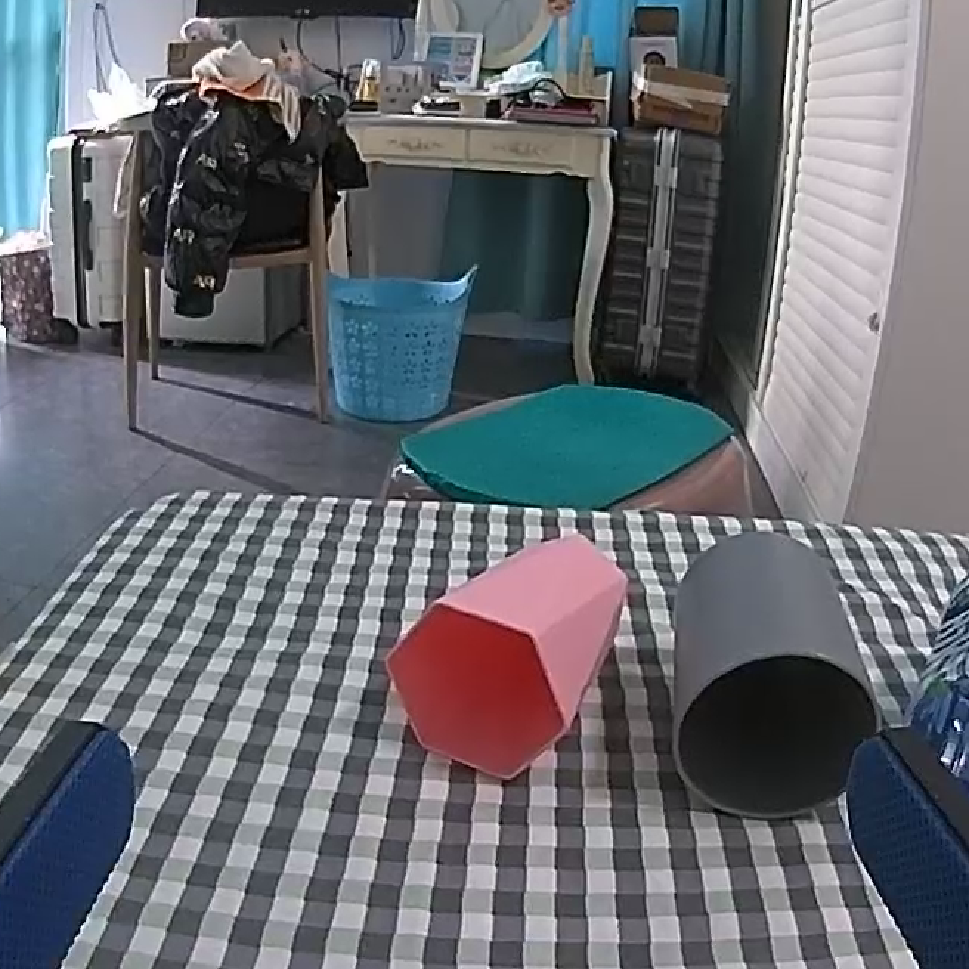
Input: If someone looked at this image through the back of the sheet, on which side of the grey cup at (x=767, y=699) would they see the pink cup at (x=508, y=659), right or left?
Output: right
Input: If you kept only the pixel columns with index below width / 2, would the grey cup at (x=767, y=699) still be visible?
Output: no
